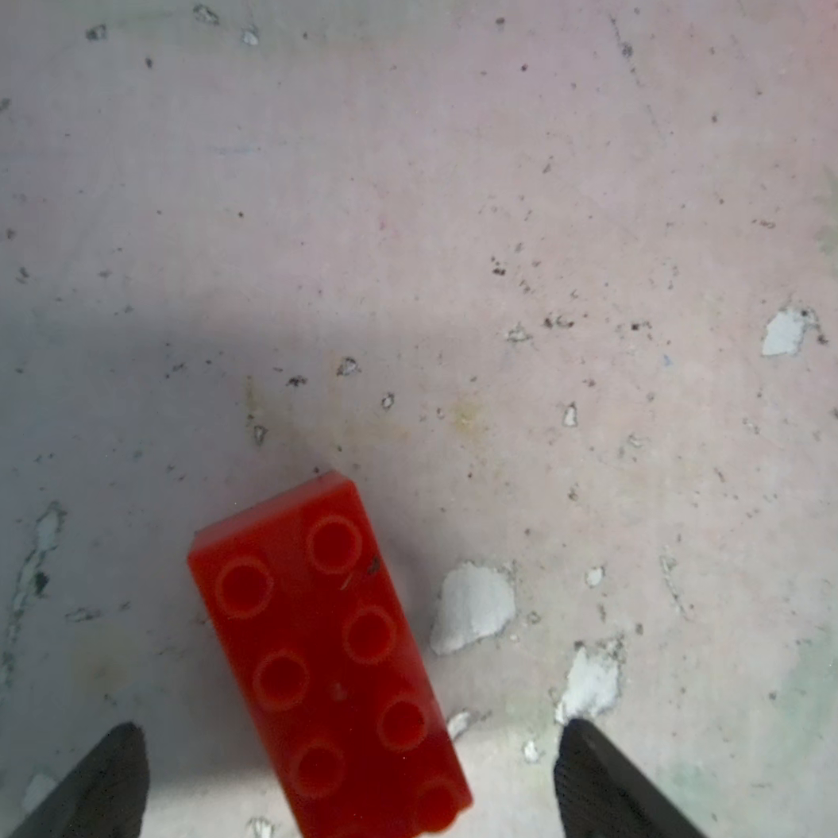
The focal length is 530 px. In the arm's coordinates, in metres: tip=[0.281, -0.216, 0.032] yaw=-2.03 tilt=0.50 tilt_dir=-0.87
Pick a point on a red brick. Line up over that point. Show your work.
Red brick: at (331, 677)
Going straight down, the gripper lands at: (350, 730)
Offset right in the image: about -0.004 m
Offset up in the image: about 0.009 m
Image right, in the arm's axes = (cos(yaw), sin(yaw)) = (cos(-2.03), sin(-2.03)) = (-0.443, -0.896)
Image up, in the arm's axes = (-sin(yaw), cos(yaw)) = (0.896, -0.443)
Move = offset right * image right + offset up * image up = -0.004 * (-0.443, -0.896) + 0.009 * (0.896, -0.443) = (0.010, 0.000) m
New position = tip + move = (0.281, -0.216) + (0.010, 0.000) = (0.291, -0.216) m
Length of the move = sqrt(0.010^2 + 0.000^2) = 0.010 m
Lined up before the move (within 0.02 m)? 0.010 < 0.02, so yes
